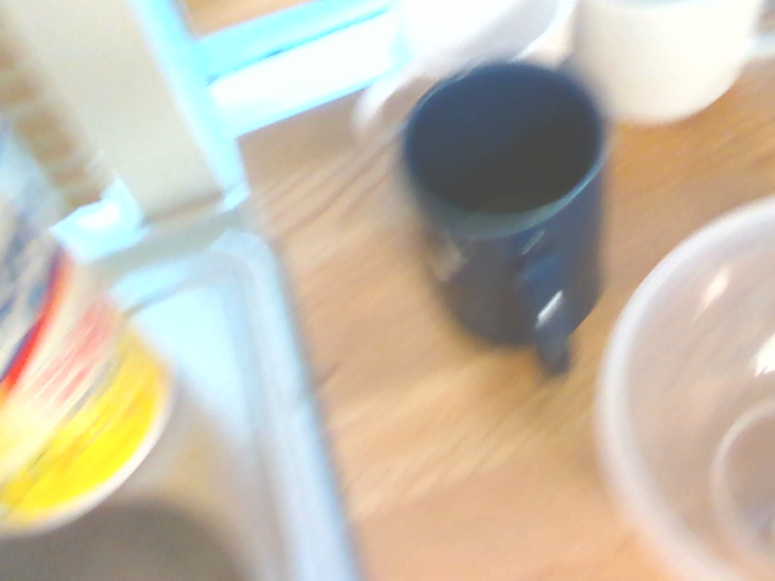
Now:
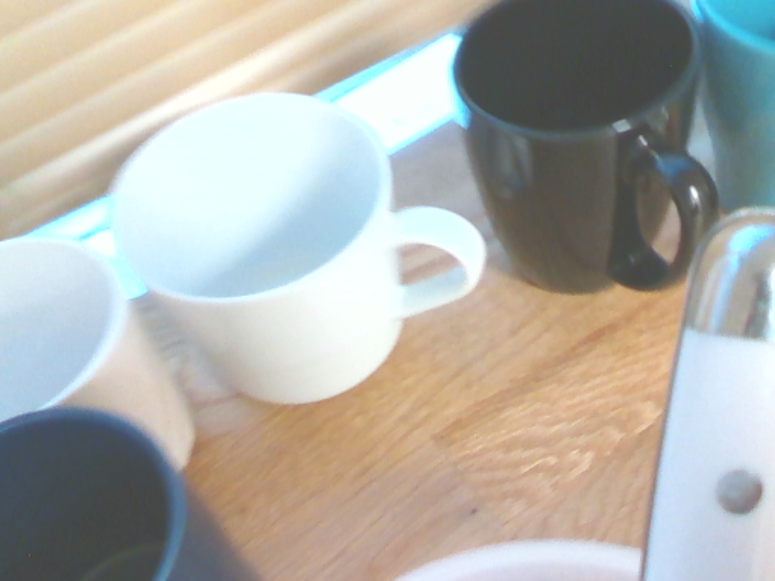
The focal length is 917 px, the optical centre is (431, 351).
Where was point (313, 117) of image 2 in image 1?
out of view
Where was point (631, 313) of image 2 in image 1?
out of view
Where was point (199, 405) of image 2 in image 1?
hidden
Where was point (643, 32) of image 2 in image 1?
out of view
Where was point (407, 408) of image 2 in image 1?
[731, 138]
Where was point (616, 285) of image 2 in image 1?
out of view
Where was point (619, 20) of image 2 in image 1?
out of view
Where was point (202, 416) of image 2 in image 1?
hidden
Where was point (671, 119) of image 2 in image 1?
out of view
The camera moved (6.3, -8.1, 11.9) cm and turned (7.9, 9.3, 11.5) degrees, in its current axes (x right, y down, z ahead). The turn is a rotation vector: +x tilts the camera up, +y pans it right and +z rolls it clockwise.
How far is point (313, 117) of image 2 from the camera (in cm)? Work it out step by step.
Same point in image 1: out of view, so can't triangulate
Estimated depth ≈ 35.0 cm
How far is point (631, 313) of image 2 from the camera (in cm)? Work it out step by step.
Same point in image 1: out of view, so can't triangulate
Estimated depth ≈ 36.7 cm
